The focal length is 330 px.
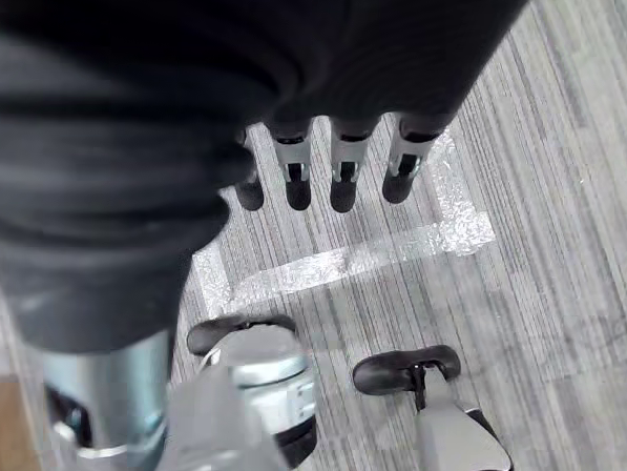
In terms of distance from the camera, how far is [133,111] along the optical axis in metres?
0.054

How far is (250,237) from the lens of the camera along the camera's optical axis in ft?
2.097

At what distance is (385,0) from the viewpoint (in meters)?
0.066

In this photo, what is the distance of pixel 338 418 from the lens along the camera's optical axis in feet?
2.104

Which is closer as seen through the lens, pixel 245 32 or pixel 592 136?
pixel 245 32

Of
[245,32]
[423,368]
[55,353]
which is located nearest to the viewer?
[245,32]

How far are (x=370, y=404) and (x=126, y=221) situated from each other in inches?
26.43

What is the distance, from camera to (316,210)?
0.623 meters

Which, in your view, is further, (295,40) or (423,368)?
(423,368)

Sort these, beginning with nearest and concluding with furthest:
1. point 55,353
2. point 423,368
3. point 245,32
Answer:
point 245,32
point 55,353
point 423,368

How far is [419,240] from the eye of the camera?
0.607m

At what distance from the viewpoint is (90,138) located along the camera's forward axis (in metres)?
0.053

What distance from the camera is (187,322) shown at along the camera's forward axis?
672 mm

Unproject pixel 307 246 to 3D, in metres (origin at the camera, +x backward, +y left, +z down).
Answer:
(-0.627, 0.013, 0.021)

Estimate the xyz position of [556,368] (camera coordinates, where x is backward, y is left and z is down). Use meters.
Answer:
(-0.597, -0.425, 0.234)

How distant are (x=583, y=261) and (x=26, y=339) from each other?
73.0 cm

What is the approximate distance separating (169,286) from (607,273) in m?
0.728

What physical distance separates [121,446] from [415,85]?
0.549 ft

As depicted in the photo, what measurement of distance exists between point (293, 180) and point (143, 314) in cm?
10.4

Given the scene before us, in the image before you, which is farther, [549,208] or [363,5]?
[549,208]

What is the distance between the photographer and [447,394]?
47.6 cm

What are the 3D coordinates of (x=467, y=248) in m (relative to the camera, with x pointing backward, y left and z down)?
(-0.601, -0.271, 0.024)

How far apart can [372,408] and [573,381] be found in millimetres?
353
